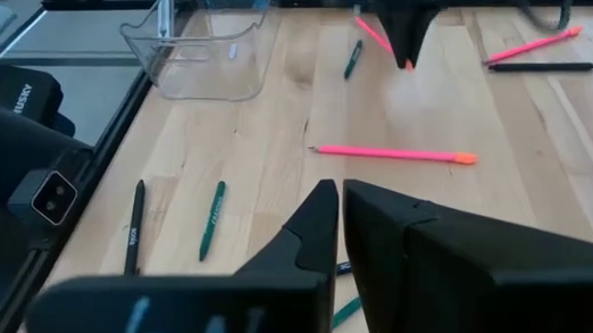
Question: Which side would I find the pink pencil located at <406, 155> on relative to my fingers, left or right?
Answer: right

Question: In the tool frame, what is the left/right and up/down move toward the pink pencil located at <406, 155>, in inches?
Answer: right by 3.9 inches; down by 4.5 inches

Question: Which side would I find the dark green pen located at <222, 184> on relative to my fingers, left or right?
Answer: left

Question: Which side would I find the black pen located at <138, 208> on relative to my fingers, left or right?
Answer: left

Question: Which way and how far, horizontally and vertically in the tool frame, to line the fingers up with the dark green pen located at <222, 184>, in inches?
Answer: left by 4.2 inches; down by 5.5 inches

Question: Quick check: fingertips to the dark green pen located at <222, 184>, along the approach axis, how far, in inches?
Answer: approx. 10.5 inches

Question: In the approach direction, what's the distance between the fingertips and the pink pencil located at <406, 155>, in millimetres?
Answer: approx. 293 millimetres

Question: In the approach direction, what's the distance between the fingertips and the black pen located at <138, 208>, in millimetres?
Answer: approx. 243 millimetres

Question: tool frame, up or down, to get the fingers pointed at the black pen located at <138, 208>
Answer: down

